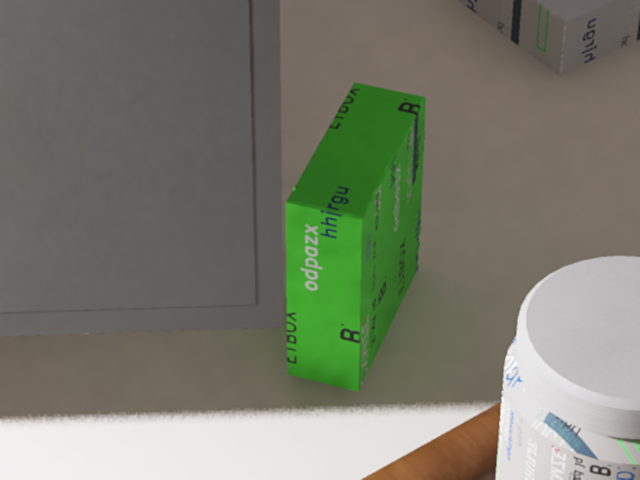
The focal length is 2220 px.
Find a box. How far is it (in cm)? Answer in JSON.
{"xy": [354, 235], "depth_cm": 76.3}
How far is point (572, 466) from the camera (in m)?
0.615
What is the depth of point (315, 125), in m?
0.933
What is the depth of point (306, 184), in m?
0.771
